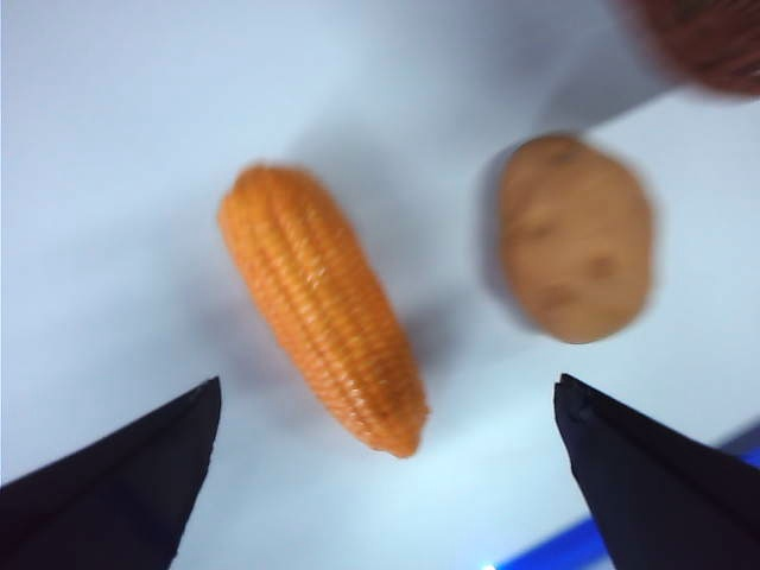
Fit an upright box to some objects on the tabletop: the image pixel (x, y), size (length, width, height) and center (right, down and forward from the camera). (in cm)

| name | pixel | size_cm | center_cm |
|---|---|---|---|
| brown potato | [576, 227] | [8.8, 5.6, 6.1] | [8.2, -1.9, 24.6] |

